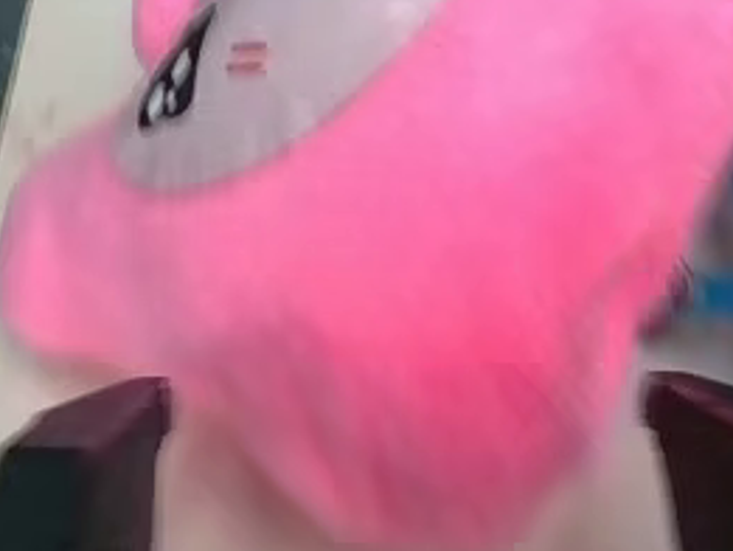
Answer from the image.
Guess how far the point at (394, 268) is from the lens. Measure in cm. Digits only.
11.2
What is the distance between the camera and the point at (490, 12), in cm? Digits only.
11.6
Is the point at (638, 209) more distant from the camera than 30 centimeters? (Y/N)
N
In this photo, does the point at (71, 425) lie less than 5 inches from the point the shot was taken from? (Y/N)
Y
